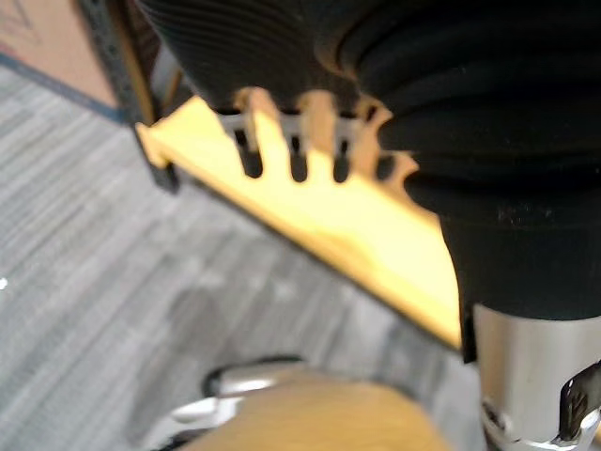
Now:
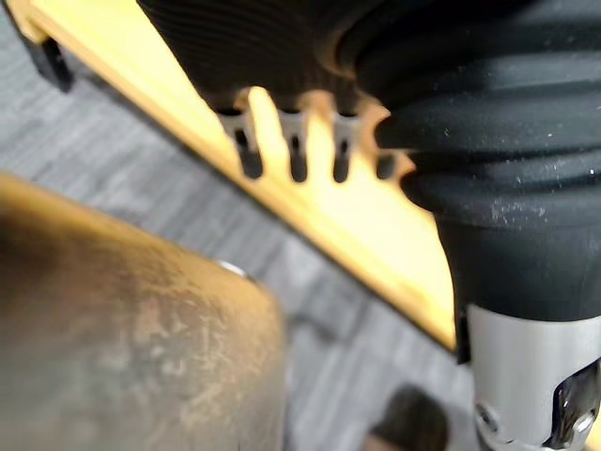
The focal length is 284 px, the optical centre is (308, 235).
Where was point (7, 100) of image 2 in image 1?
[132, 206]
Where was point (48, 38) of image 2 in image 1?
[169, 162]
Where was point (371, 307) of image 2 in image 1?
[447, 361]
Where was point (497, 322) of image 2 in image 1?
on the gripper
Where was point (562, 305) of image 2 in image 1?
on the gripper
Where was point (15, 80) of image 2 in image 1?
[137, 190]
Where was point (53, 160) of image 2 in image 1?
[167, 250]
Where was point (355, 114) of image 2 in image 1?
on the gripper
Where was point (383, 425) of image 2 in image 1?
out of view
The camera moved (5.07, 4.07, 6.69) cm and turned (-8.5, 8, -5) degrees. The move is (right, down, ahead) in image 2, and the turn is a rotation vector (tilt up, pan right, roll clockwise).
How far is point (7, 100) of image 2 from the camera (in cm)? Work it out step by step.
Match in image 1: (132, 206)
Lens distortion: too large to triangulate
Depth by eye ≈ 43.6 cm
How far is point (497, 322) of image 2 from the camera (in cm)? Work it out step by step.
Match in image 1: it moves with the camera, so can't triangulate
Depth by eye ≈ 6.7 cm
